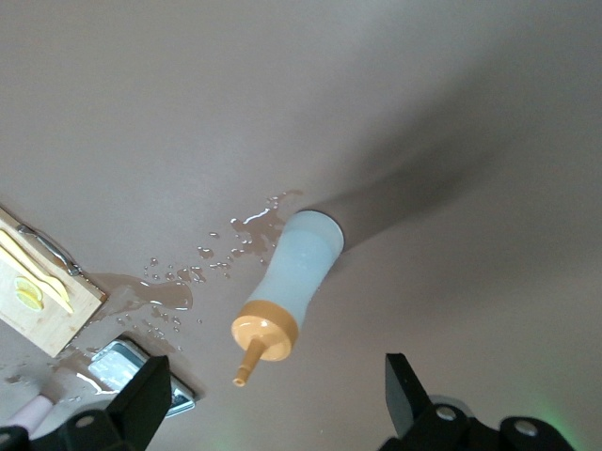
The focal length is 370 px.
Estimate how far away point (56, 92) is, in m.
0.426
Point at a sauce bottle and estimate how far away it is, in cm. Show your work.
Pixel: (295, 272)
Edges: (257, 287), (305, 313)
Size in the image = sqrt((305 - 257)^2 + (313 - 287)^2) = 55 px
Physical size: about 4.8 cm
Distance from the camera = focal length * physical size / size in the image = 370 * 4.8 / 55 = 32.3 cm
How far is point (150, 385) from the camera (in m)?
0.129
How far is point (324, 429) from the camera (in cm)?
65.0
